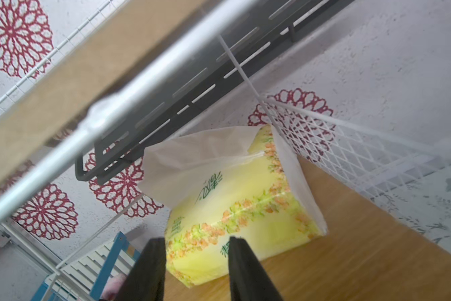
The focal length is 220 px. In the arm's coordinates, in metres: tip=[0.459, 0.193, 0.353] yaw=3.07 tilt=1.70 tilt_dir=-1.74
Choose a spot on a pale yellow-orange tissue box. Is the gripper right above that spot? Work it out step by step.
Pale yellow-orange tissue box: pixel (226, 176)
Where the gripper would land: (197, 252)
Gap right in the picture ~ 0.007 m
Gap up in the picture ~ 0.095 m
Picture right, in the arm's axes = (cos(yaw), sin(yaw)) = (cos(3.07), sin(3.07)) = (-0.997, 0.072)
Picture up, in the arm's axes = (-sin(yaw), cos(yaw)) = (-0.072, -0.997)
Move = gap right * picture right + gap up * picture up = 0.007 * (-0.997, 0.072) + 0.095 * (-0.072, -0.997) = (-0.014, -0.094) m
Target = tip + move = (0.459, 0.193) + (-0.014, -0.094) = (0.445, 0.099) m
Distance to move = sqrt((-0.014)**2 + (-0.094)**2) = 0.095 m
Lined up (within 0.02 m)? 0.095 >= 0.02, so no
